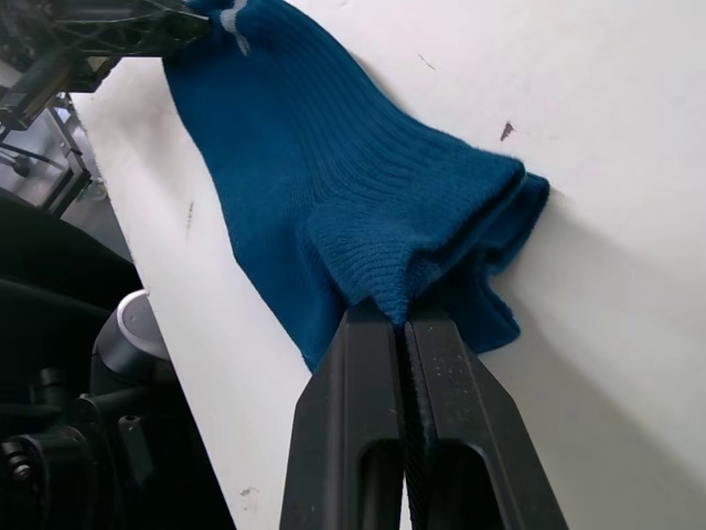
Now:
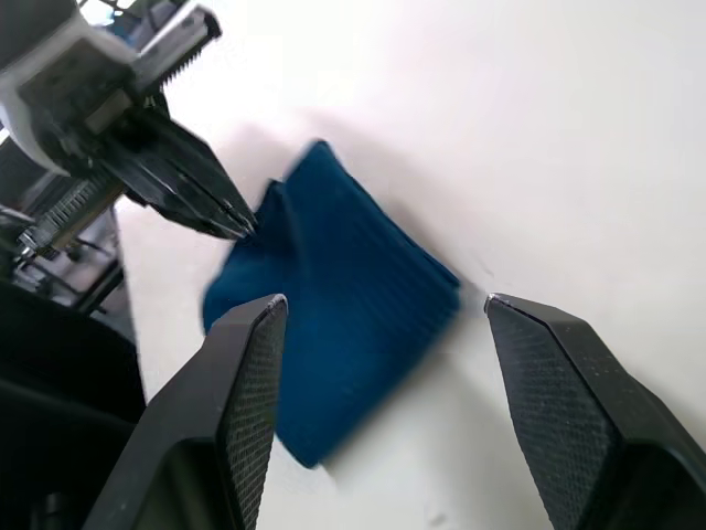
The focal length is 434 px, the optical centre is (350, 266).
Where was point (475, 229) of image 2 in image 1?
[423, 30]
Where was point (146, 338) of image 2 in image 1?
[116, 186]
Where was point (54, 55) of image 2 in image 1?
out of view
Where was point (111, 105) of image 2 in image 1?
out of view
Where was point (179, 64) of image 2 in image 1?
out of view
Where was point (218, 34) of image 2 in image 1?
out of view
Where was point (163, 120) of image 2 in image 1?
out of view
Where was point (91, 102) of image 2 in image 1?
out of view
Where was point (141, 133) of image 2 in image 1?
out of view
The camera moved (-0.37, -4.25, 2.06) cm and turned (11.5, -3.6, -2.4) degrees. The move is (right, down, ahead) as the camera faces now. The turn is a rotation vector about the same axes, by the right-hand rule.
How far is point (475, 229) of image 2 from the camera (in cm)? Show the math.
Match in image 1: (423, 30)
Lens distortion: small
With the camera's turn undone = (423, 30) rotated by (-11.5, 3.6, 2.4) degrees = (452, 134)
Shift in y = 134 − 229 = -95 px
Pixels from centre = 134 − 266 = -132 px
Depth = (focal length × move down − pixels from centre × move ahead) / shift = (434 × (-4.25) − (-132) × 2.06) / (-95) = (-1844.5 − (-271.92)) / (-95) = -1572.58 / (-95) = 16.6 cm
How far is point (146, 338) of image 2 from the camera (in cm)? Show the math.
Match in image 1: (116, 186)
Lens distortion: small
With the camera's turn undone = (116, 186) rotated by (-11.5, 3.6, 2.4) degrees = (156, 266)
Shift in y = 266 − 338 = -72 px
Pixels from centre = 266 − 266 = 0 px
Depth = (focal length × move down − pixels from centre × move ahead) / shift = (434 × (-4.25) − 0 × 2.06) / (-72) = (-1844.5 − 0) / (-72) = -1844.5 / (-72) = 25.6 cm
